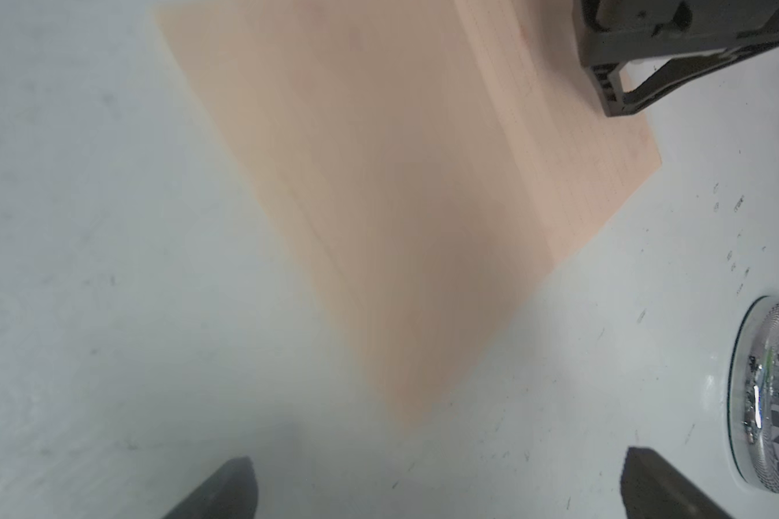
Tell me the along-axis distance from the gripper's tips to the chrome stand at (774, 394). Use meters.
Along where the gripper points, the separation between its tips and the chrome stand at (774, 394) is 0.140 meters.
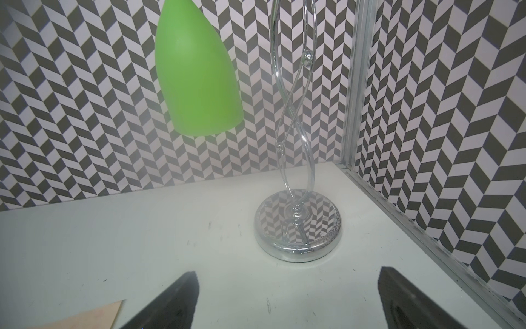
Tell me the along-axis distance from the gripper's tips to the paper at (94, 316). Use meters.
Along where the gripper points, the separation between its tips and the paper at (94, 316) is 0.052 meters.
